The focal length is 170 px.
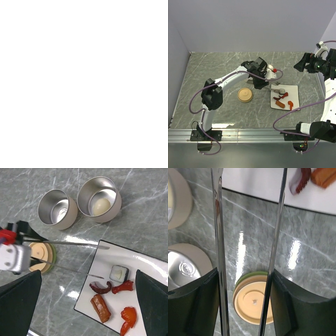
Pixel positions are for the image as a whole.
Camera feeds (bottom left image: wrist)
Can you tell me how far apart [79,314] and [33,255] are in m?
0.247

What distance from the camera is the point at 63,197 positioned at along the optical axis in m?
0.547

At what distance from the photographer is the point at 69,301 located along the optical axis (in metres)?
0.510

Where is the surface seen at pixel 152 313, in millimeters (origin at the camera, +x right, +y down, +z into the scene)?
(44, 40, 103)

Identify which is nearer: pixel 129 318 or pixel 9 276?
pixel 129 318

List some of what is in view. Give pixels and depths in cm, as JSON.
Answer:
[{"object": "dark red tentacle", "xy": [100, 290], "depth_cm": 44.5}, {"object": "brown sausage", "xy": [100, 309], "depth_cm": 43.2}, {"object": "white egg-like ball", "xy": [101, 205], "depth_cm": 45.8}, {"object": "white-and-dark roll", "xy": [119, 273], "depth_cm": 42.0}, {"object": "white plate", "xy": [153, 268], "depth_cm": 39.8}]

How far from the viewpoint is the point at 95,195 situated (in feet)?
1.664

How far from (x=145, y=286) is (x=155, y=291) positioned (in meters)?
0.019

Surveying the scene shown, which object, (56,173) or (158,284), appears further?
(56,173)

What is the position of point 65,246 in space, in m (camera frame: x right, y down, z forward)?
(-0.058, -0.016, 0.543)

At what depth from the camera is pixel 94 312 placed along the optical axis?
17.66 inches

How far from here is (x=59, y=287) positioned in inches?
21.00

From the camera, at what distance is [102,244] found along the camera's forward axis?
0.461m

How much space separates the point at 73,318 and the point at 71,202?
34.9 cm

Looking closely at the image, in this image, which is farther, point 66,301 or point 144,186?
point 66,301

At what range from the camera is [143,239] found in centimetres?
43.4

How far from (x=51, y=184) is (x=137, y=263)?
424 millimetres

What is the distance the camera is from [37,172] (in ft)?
2.142
